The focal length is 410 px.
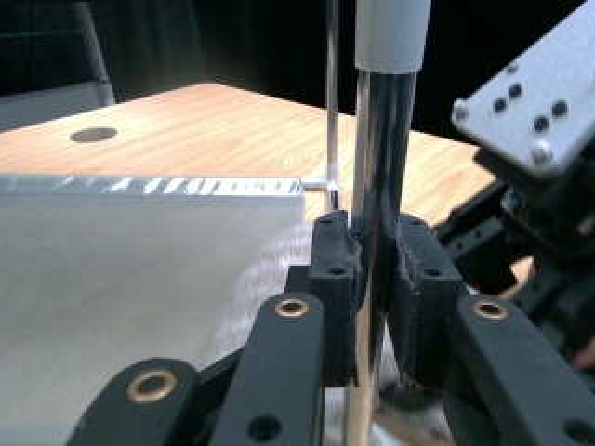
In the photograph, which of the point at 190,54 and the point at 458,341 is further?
the point at 190,54

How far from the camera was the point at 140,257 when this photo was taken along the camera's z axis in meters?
0.29

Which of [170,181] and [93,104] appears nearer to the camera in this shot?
[170,181]

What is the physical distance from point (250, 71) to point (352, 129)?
106.8 cm

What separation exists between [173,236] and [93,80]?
1614 millimetres

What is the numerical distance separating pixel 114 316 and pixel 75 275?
2.13 inches

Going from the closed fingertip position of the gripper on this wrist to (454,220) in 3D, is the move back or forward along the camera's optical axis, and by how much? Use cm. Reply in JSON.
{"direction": "forward", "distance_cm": 8.1}

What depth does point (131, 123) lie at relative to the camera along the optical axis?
52.6 cm

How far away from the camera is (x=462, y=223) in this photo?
192mm

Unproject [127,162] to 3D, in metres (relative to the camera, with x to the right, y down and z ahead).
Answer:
(-0.173, -0.062, 0.427)

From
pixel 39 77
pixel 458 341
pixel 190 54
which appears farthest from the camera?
pixel 190 54

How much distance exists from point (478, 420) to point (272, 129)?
47.0cm

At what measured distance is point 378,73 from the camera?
75mm

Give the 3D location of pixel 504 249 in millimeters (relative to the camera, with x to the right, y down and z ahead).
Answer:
(95, 12, 177)

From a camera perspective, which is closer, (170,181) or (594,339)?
(594,339)

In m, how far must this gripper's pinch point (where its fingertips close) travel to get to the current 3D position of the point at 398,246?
0.02

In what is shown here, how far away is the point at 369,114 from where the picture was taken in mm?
80

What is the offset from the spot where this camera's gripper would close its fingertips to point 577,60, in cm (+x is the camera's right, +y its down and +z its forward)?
(7.3, -6.1, 1.2)

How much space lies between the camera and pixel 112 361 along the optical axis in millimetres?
219

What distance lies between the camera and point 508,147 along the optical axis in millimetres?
126

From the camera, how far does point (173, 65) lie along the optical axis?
2.20m

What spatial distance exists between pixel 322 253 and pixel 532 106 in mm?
93

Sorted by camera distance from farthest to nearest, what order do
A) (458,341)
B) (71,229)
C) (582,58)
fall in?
1. (71,229)
2. (582,58)
3. (458,341)

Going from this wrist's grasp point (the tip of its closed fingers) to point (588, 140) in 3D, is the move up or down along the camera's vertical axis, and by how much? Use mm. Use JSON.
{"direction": "up", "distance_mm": 32}

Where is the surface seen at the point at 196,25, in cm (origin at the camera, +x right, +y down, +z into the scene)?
(-33.2, -65.6, 136.0)

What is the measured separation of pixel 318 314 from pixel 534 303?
0.386 ft

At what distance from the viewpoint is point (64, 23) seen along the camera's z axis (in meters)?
1.57
